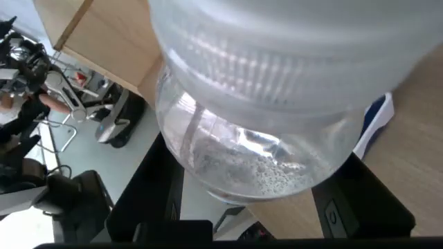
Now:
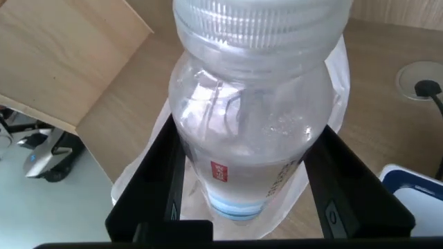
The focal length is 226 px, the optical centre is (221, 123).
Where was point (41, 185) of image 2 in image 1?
[108, 149]
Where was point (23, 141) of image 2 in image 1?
[94, 115]
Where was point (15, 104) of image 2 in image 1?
[100, 69]
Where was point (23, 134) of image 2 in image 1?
[93, 109]
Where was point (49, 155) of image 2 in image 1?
[113, 125]
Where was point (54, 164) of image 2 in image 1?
[117, 133]
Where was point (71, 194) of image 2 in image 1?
[131, 157]
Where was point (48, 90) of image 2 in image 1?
[119, 59]
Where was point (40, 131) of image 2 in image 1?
[105, 106]
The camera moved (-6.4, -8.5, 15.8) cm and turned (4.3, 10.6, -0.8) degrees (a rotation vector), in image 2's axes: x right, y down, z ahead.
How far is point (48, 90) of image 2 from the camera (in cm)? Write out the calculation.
Match in image 1: (119, 59)
Lens distortion: small
With the camera's turn undone = (119, 59) rotated by (-4.3, -10.6, 0.8) degrees = (67, 69)
Parallax in y = 69 - 90 = -21 px
Pixels from centre = 69 - 123 = -54 px
Depth = (focal length * move down - pixels from centre * move ahead) / parallax = (226 * (-8.5) - (-54) * 15.8) / (-21) = (-1921 - (-853.2)) / (-21) = -1067.8 / (-21) = 50.8 cm
